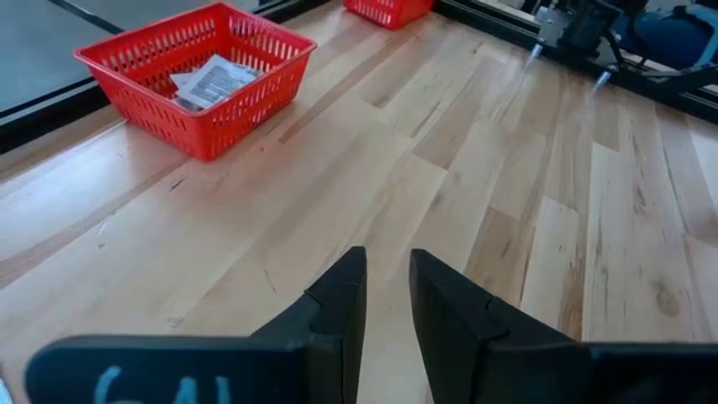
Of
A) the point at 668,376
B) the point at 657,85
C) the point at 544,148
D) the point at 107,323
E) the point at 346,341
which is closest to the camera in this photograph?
the point at 668,376

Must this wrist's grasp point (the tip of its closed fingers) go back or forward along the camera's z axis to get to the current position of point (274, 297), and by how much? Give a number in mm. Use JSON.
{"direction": "forward", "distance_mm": 113}

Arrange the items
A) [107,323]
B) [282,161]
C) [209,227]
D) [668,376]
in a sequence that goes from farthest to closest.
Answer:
[282,161], [209,227], [107,323], [668,376]

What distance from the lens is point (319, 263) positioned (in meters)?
0.245

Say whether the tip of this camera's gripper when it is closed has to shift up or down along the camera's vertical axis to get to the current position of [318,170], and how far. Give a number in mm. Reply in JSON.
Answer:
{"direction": "up", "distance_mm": 49}

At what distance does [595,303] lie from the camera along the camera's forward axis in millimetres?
267

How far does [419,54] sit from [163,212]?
0.383 meters

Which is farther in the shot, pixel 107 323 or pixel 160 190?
pixel 160 190

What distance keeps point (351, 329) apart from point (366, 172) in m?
0.254

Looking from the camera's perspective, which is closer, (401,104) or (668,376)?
(668,376)

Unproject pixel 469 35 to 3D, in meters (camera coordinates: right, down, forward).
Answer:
(0.170, -0.269, 0.569)

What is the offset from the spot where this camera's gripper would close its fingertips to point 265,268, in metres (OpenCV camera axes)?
(-0.072, 0.021, 0.125)

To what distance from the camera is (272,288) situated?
8.91 inches

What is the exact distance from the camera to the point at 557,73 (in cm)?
53.4

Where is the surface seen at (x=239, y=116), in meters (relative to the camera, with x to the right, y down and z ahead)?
(-0.096, -0.070, 0.284)

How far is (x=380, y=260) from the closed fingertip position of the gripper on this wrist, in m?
0.148

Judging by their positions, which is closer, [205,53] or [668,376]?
[668,376]

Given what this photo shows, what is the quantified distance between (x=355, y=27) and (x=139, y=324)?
456 millimetres

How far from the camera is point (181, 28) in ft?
1.052

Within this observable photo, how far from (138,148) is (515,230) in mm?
309

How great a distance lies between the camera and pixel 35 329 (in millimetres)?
181

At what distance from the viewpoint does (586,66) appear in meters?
0.544

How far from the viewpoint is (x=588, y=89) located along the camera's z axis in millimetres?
517

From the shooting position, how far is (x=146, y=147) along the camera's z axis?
0.283 metres

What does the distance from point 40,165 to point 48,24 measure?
2384 mm

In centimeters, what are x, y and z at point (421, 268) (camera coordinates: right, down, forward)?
(1.5, 1.5, 9.0)

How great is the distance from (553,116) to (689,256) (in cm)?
20.6
